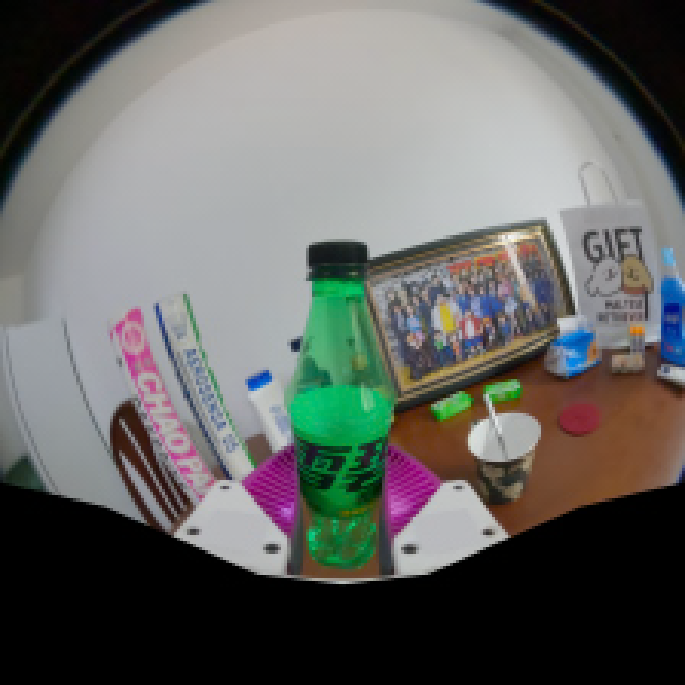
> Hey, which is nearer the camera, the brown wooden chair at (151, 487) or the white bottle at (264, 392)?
the white bottle
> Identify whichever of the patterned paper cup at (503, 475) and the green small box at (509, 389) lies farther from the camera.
the green small box
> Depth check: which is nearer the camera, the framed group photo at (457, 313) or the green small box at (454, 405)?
the green small box
